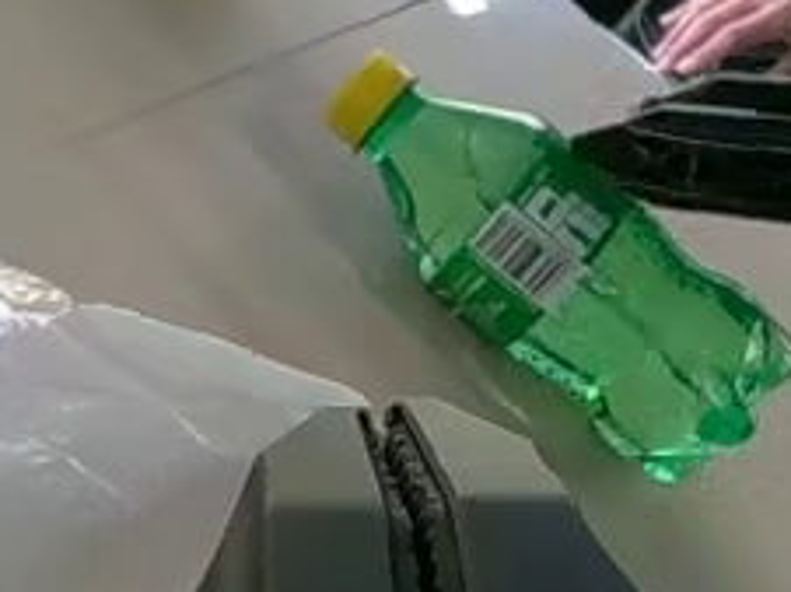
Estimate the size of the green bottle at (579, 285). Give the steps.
Physical span ≈ 16.3 cm
Edge pixels: (347, 79), (750, 437)
Apparent span = sqrt((750 - 347)^2 + (437 - 79)^2) = 539 px
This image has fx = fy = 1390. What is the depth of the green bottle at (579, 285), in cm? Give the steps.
Depth = focal length * physical span / apparent span = 1390 * 16.3 / 539 = 42.0 cm
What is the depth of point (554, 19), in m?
0.656
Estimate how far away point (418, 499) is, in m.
0.080
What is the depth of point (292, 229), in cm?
41.8
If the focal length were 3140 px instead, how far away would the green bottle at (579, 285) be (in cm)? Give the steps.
Depth = focal length * physical span / apparent span = 3140 * 16.3 / 539 = 95.0 cm
